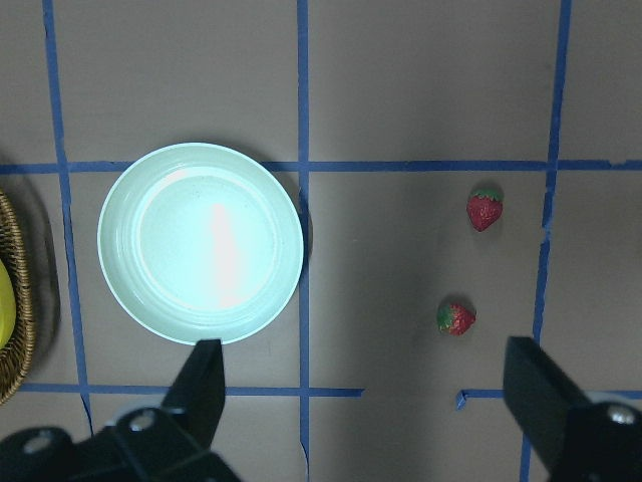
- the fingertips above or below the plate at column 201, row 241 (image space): below
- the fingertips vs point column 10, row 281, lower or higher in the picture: lower
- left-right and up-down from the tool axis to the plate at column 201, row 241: 14.5 cm left; 2.7 cm down
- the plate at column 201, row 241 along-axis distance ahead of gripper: 30.5 cm
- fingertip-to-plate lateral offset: 14.5 cm left
